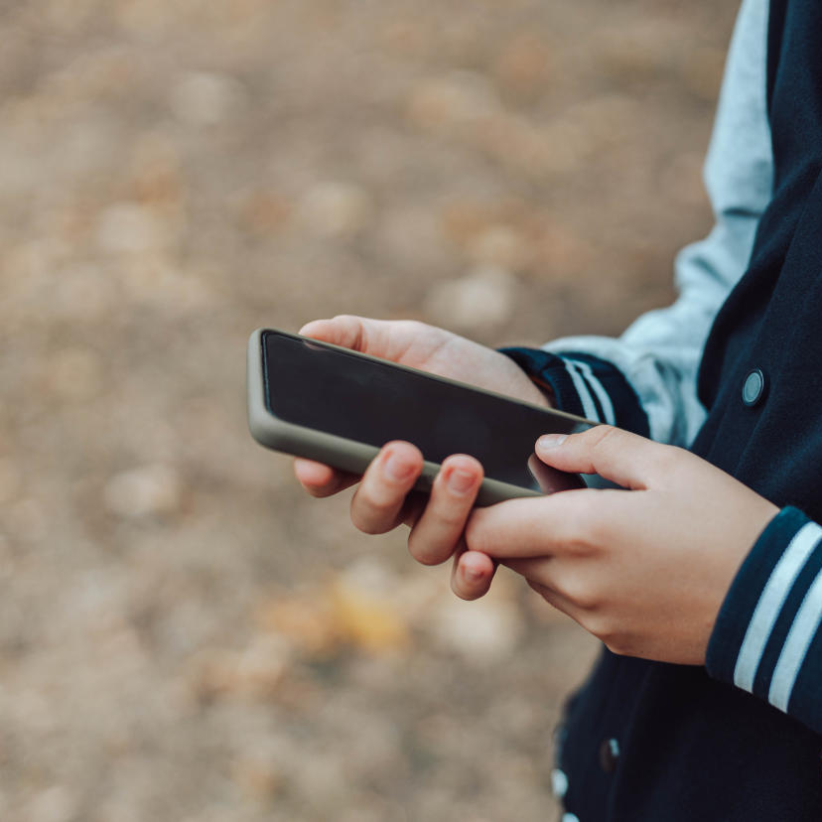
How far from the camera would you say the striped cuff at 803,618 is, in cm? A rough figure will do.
~51 centimeters.
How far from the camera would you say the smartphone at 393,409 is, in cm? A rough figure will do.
~58 centimeters.
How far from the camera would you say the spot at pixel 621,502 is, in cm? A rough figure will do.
~53 centimeters.
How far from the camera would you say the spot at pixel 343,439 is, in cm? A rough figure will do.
~56 centimeters.
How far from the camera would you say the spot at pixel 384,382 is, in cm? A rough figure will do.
~60 centimeters.
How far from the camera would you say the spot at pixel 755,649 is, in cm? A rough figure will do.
~51 centimeters.
